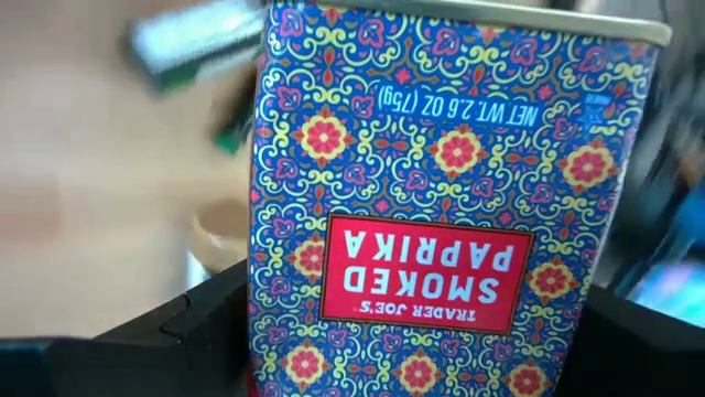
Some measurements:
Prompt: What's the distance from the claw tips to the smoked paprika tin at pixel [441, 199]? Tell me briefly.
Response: 2.1 inches from the fingertips.

